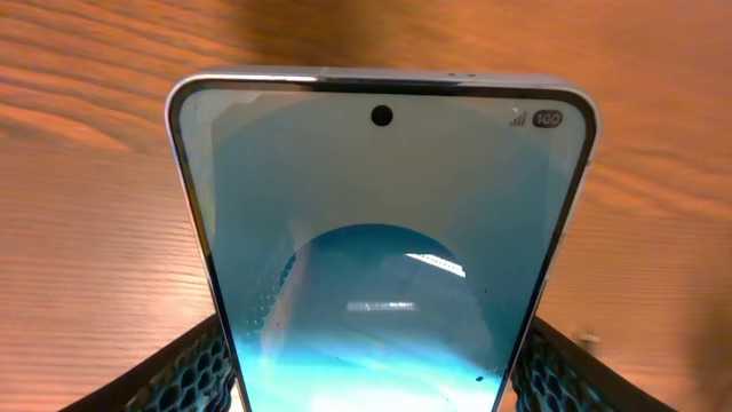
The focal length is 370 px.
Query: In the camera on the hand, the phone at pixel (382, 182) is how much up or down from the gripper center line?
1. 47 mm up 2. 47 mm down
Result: 1
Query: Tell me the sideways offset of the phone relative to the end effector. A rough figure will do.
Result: 3 mm right
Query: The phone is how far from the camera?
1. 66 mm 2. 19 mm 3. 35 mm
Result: 1
